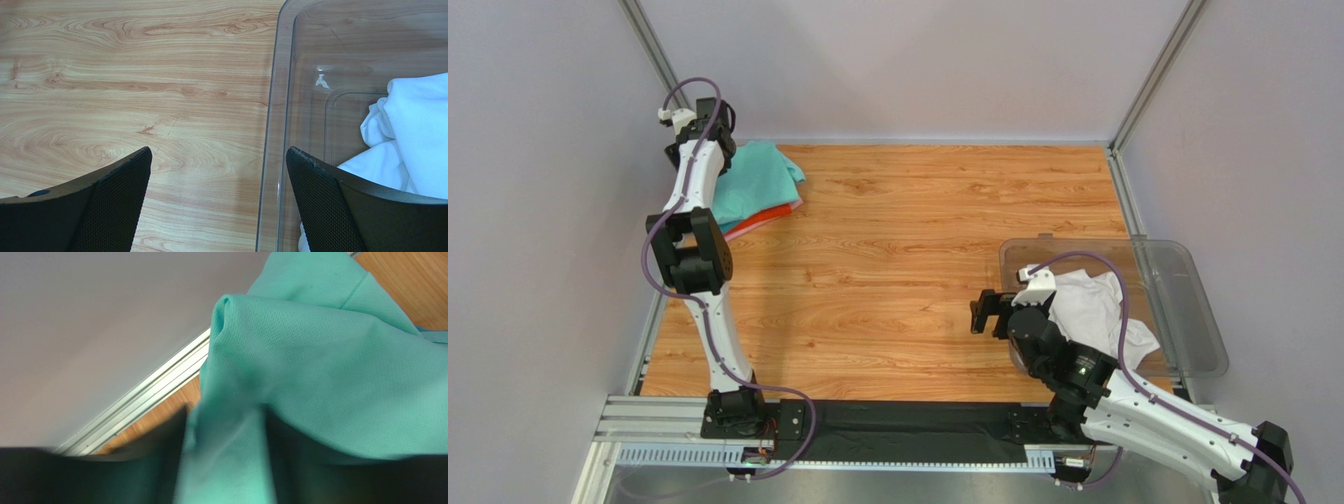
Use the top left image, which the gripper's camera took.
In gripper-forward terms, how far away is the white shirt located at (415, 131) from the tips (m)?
0.037 metres

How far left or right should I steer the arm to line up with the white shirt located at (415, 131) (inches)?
6.7 inches to the right

